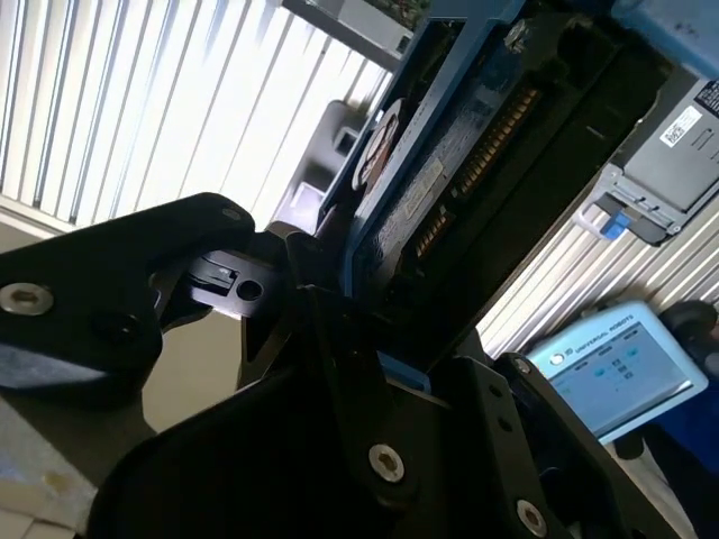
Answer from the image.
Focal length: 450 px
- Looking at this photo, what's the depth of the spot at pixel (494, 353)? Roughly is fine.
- The depth is 0.61 metres.
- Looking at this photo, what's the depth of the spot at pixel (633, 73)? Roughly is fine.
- The depth is 0.08 metres.
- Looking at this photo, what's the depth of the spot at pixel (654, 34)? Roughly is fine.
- The depth is 0.08 metres.
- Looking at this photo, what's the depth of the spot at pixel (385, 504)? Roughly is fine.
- The depth is 0.06 metres.
